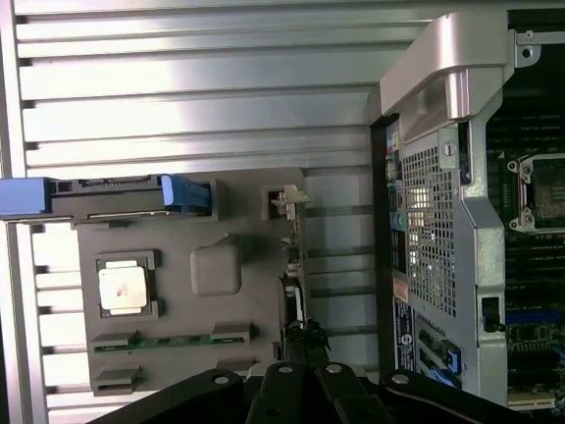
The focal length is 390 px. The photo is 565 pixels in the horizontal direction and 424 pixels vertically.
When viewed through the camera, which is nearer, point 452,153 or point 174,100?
point 452,153

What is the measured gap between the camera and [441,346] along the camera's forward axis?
259 mm

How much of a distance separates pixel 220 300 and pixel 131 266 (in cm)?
8.8

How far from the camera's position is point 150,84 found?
377 mm

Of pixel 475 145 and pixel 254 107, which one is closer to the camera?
pixel 475 145

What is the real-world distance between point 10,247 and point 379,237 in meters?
0.358

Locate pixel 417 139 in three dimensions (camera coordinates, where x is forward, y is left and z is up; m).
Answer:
(0.289, -0.101, 0.054)

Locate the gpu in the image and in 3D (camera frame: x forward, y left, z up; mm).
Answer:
[294,263], at (303, -10, -40)

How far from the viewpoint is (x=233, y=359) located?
1.205 feet

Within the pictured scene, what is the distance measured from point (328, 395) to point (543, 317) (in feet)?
1.203

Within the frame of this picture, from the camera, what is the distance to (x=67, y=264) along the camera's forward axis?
14.79 inches

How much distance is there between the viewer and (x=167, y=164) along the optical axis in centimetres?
37.7

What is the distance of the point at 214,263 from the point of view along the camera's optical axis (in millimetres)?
231

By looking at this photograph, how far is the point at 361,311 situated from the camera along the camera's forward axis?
1.248ft

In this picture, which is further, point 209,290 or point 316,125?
point 316,125

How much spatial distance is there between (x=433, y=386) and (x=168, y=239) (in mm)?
308

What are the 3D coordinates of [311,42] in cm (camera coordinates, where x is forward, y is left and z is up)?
(37.8, -2.8, 16.4)

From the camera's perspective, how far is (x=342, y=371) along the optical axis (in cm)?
10.9
